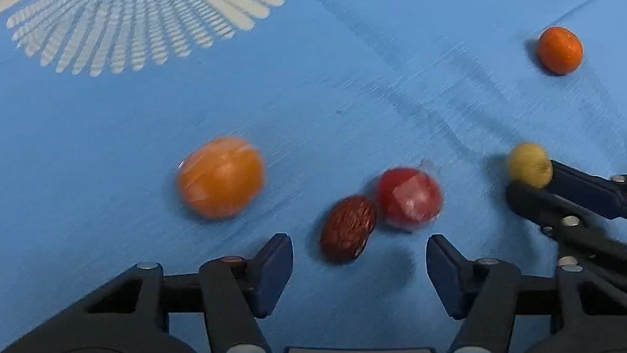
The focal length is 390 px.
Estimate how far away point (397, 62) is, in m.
0.235
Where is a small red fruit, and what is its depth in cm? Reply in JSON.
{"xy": [409, 197], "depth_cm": 17.2}
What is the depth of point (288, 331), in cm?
15.1
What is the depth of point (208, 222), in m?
0.169
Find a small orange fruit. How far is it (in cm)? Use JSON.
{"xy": [559, 46], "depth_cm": 24.6}
